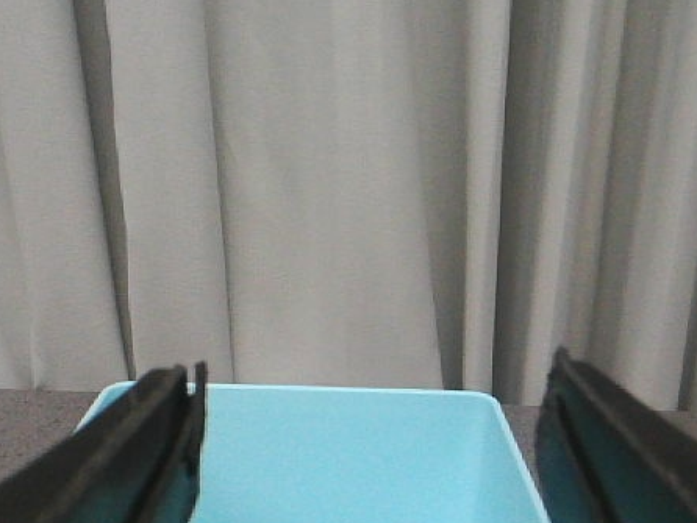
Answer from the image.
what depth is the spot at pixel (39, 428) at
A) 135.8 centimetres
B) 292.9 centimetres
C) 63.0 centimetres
C) 63.0 centimetres

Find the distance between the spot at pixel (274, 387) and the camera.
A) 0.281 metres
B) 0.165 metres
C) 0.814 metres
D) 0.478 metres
D) 0.478 metres

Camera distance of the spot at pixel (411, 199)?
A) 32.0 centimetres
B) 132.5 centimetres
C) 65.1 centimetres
C) 65.1 centimetres

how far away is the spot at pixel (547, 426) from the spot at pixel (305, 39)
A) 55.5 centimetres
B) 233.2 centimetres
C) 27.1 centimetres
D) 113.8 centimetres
A) 55.5 centimetres

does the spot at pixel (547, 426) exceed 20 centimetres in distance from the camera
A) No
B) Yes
A) No

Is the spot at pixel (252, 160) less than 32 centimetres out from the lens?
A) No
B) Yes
A) No

